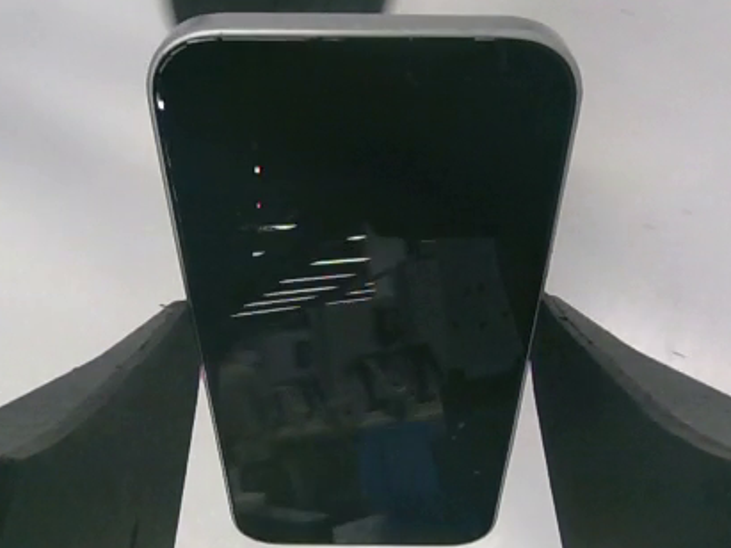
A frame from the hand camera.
- Hey, how wide's the phone, in cm? No need to be exact. Number only.
= 7
